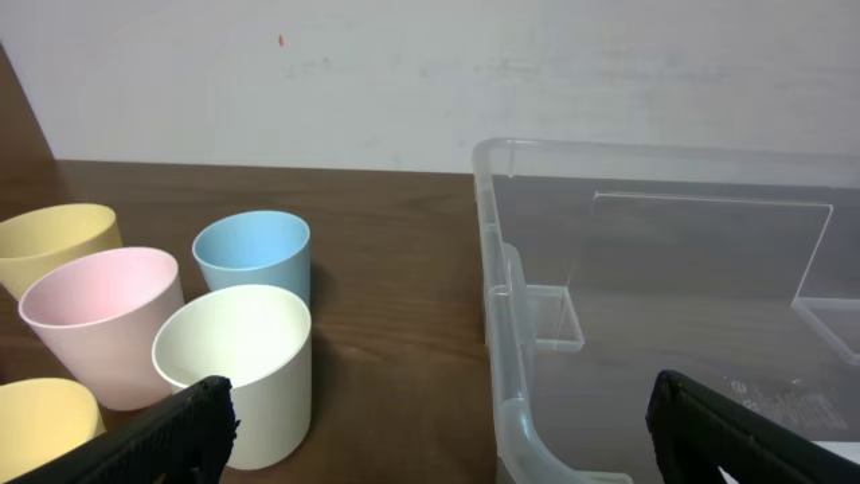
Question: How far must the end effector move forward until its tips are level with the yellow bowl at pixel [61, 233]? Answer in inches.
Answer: Roughly 8.9 inches

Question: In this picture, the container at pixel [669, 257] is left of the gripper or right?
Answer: Right

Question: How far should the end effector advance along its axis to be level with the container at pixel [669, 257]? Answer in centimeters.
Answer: Roughly 25.7 centimeters

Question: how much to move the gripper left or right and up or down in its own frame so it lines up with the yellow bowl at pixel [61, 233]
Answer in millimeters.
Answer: 282 millimeters left / 65 millimeters down

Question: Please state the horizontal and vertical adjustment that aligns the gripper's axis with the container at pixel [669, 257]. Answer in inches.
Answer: 7.9 inches right / 4.0 inches down

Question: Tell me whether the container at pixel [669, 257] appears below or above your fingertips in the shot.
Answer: Above

